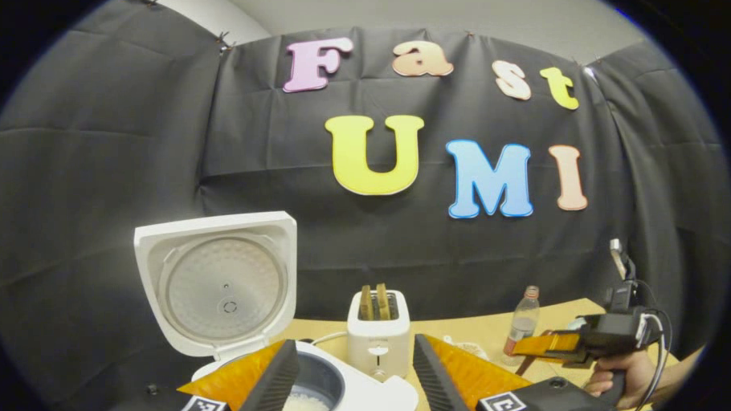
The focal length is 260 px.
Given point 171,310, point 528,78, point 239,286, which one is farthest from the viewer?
point 528,78

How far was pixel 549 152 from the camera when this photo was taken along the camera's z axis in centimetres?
88.4

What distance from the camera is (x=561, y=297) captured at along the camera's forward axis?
0.87 m

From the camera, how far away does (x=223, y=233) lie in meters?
0.32

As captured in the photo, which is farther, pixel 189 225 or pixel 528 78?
pixel 528 78

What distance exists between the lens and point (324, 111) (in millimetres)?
937

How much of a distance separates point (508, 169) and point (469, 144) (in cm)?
19.2

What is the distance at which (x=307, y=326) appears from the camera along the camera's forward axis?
31.31 inches

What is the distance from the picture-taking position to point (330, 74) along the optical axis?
0.94m

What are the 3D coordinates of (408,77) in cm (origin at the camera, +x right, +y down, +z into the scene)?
(18.1, -60.4, 92.9)

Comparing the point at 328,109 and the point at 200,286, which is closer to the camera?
the point at 200,286

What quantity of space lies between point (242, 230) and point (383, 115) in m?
0.77

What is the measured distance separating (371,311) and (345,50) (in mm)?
1140

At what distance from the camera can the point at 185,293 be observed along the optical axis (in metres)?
0.29

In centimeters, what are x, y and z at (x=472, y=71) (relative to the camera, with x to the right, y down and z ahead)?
(46.8, -67.1, 90.5)

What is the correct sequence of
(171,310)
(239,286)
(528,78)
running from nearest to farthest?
1. (171,310)
2. (239,286)
3. (528,78)

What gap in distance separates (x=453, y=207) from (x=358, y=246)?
1.262ft

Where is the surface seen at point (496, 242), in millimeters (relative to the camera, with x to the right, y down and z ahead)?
(513, 152, 895)

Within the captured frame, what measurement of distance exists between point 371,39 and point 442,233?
1015mm

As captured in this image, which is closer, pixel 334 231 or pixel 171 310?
pixel 171 310

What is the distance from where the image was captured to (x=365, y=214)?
0.92m

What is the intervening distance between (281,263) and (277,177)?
58.4 cm

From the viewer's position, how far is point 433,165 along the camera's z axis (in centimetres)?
90.7
